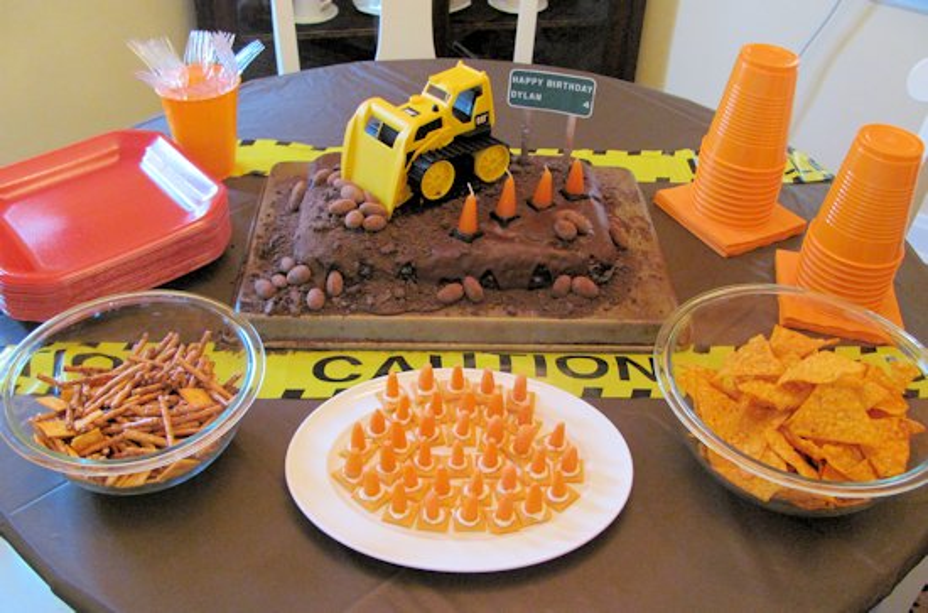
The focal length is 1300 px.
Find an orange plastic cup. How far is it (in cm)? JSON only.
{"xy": [756, 108], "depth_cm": 139.5}
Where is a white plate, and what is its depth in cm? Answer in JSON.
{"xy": [461, 546], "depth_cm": 108.7}
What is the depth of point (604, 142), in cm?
163.7
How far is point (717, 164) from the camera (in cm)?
144.8
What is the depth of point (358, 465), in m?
1.132
